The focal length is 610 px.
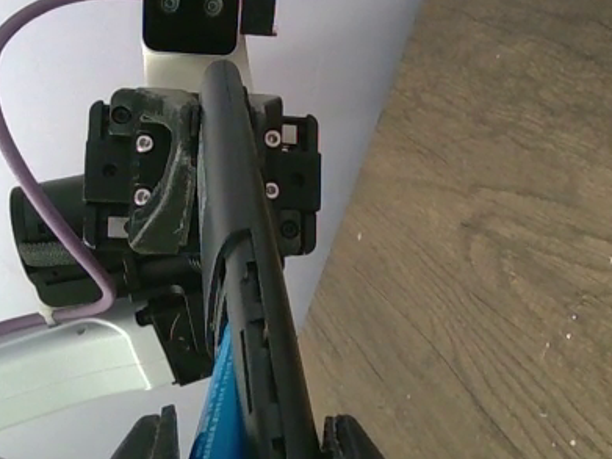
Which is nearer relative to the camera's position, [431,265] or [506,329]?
[506,329]

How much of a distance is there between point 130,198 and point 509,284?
0.948 feet

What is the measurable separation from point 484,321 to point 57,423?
579mm

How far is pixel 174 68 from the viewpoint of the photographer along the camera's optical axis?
0.841ft

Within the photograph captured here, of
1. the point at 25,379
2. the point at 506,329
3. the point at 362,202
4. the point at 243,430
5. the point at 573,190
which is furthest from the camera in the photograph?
the point at 362,202

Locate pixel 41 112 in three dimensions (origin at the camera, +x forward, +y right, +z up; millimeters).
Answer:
(619, -276, 122)

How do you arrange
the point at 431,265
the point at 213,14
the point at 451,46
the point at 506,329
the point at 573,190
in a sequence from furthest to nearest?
the point at 451,46, the point at 431,265, the point at 506,329, the point at 573,190, the point at 213,14

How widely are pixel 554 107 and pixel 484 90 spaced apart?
8.5 cm

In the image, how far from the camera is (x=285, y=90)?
0.688 metres

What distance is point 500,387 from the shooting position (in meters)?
0.422

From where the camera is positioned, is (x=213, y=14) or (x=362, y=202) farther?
(x=362, y=202)

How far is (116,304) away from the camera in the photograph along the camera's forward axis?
13.42 inches

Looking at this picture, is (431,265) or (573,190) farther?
(431,265)

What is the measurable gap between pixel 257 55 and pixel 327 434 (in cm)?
62.2

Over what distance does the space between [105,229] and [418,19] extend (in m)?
0.469

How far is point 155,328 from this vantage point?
34.7 centimetres

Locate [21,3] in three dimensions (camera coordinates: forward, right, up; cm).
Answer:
(57.5, -27.7, 22.0)

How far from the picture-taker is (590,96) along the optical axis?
400mm

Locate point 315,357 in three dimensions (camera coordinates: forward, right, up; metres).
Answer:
(0.689, 0.010, -0.144)

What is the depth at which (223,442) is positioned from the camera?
83 mm

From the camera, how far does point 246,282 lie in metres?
0.103

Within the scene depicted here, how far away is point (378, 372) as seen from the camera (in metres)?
0.566

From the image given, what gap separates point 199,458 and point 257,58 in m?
0.624
